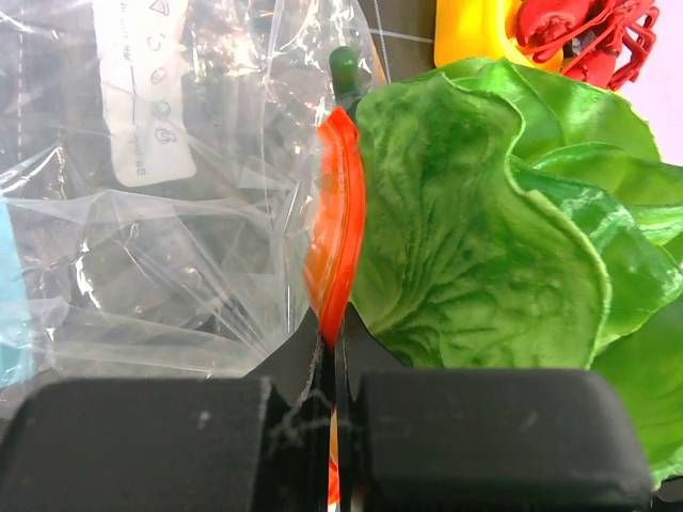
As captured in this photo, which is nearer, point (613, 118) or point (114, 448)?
point (114, 448)

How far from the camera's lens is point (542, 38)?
30.4 cm

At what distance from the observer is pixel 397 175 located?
0.118 meters

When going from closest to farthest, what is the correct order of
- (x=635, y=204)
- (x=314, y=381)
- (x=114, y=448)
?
(x=114, y=448) → (x=314, y=381) → (x=635, y=204)

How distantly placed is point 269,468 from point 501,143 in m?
0.091

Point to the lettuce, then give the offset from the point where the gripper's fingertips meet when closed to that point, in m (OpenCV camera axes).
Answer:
(480, 235), offset (0.038, -0.024, -0.044)

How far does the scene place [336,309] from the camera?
4.41 inches

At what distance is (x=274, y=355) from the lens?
95 millimetres

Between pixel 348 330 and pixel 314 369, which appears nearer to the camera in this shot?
pixel 314 369

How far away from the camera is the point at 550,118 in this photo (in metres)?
0.111

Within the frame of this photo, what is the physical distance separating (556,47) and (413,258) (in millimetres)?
281

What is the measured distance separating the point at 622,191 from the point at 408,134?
5.7cm

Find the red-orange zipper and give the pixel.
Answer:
(336, 235)

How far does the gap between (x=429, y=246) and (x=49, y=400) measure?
95mm

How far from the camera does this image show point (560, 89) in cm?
11.7

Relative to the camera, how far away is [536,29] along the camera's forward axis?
29.9 cm

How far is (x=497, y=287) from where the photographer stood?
0.346 feet

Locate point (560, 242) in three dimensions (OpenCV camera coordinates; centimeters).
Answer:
(4.9, -0.4, 9.4)

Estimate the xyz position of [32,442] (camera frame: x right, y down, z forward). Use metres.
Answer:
(-0.023, 0.014, 0.031)
